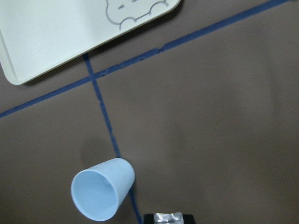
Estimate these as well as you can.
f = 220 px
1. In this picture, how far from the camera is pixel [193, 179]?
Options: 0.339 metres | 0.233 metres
0.339 metres
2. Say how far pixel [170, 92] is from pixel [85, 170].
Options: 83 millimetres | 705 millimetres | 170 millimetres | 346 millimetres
170 millimetres
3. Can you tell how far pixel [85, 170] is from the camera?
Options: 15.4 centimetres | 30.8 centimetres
30.8 centimetres
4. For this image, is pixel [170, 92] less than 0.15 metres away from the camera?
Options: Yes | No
No
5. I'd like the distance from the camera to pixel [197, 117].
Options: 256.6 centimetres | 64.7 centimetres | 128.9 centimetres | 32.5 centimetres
32.5 centimetres
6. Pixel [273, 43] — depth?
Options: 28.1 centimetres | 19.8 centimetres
28.1 centimetres
